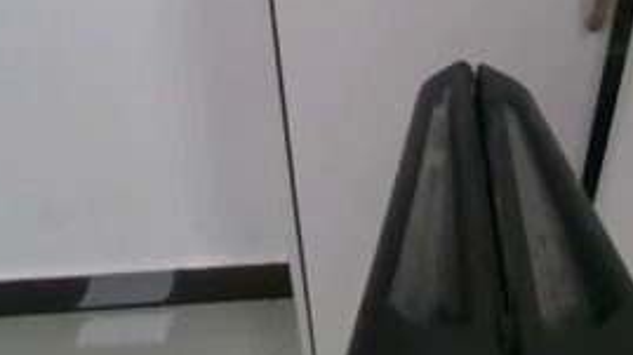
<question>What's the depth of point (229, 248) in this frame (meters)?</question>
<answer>From the lens, point (229, 248) is about 0.991 meters away.</answer>
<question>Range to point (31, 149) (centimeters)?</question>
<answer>The range from the camera to point (31, 149) is 87.0 centimeters.</answer>
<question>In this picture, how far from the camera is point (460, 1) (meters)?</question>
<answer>From the viewpoint of this photo, point (460, 1) is 0.487 meters away.</answer>
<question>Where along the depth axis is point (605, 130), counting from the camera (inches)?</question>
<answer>The z-distance from the camera to point (605, 130) is 22.5 inches.</answer>
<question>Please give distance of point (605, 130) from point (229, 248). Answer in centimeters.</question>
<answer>From point (605, 130) to point (229, 248) it is 54.7 centimeters.</answer>
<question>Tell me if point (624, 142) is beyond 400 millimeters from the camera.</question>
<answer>yes</answer>
